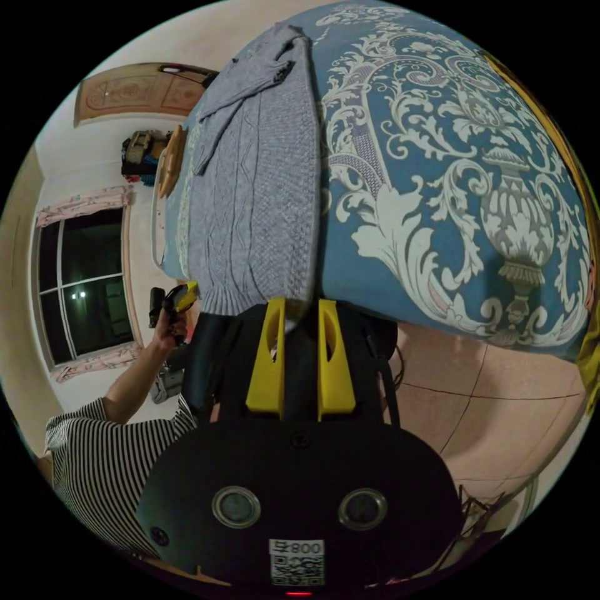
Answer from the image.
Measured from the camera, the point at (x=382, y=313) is 200 millimetres away.
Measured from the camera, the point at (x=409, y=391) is 813 millimetres away.
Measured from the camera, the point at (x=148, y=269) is 2897 millimetres away.
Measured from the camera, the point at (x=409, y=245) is 149 millimetres away.
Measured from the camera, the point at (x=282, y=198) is 234 millimetres away.
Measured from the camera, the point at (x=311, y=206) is 207 millimetres away.
